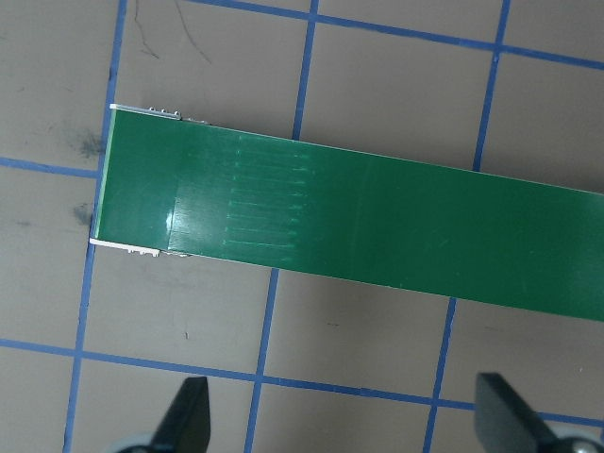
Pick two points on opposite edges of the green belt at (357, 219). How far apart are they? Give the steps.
Actual size ≈ 14.7 cm
Edge pixels: (347, 278), (369, 153)
Size in the image = √((369 − 347)² + (278 − 153)²) = 127 px
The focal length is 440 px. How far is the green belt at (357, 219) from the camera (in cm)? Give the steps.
Distance from the camera = focal length × actual size ÷ size in the image = 440 × 14.7 ÷ 127 = 50.9 cm
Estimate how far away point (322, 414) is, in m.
0.59
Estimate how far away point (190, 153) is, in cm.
50.1
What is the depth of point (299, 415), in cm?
59.3
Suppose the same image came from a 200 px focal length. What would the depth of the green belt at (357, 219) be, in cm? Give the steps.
Distance from the camera = focal length × actual size ÷ size in the image = 200 × 14.7 ÷ 127 = 23.1 cm
